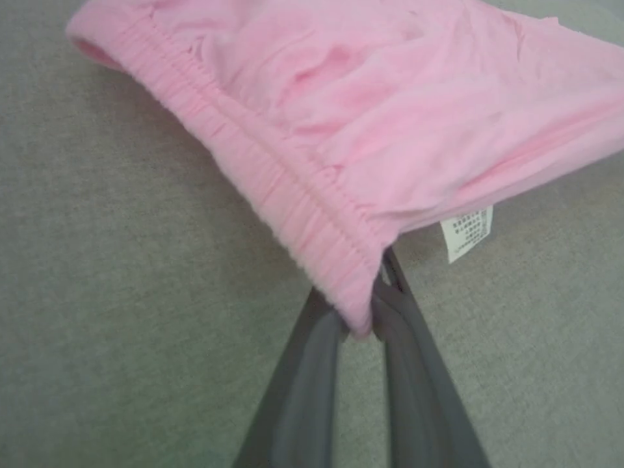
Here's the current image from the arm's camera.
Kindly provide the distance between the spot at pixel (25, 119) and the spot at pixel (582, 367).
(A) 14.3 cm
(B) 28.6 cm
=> B
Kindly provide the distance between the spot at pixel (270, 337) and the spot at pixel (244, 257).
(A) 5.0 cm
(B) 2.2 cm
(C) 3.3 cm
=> C
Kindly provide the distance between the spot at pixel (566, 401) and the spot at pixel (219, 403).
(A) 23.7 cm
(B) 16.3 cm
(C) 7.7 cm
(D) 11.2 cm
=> B
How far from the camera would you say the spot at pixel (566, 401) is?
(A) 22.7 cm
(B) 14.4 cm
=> B
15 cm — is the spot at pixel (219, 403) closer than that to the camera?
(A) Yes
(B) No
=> A
